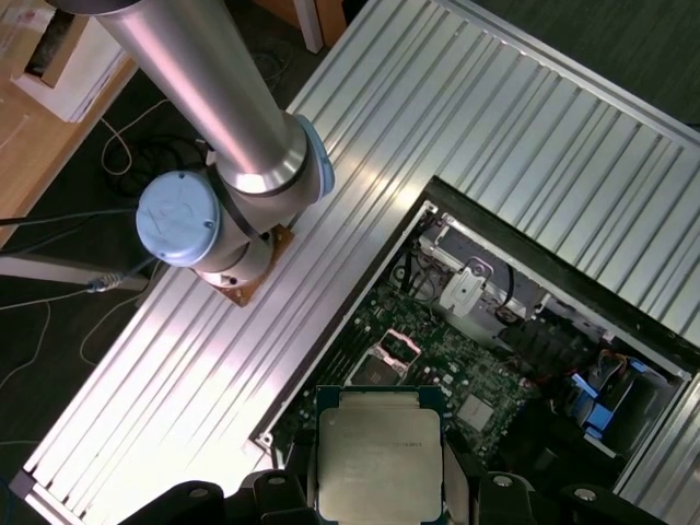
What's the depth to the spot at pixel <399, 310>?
Roughly 28.4 in from the viewpoint.
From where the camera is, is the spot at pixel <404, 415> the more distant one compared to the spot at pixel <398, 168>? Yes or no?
No.
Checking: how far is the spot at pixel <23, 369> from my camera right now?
Estimated at 63.9 in.
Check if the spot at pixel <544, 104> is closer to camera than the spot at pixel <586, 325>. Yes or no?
No.
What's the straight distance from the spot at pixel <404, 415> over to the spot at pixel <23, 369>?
Roughly 77.6 in in a straight line.
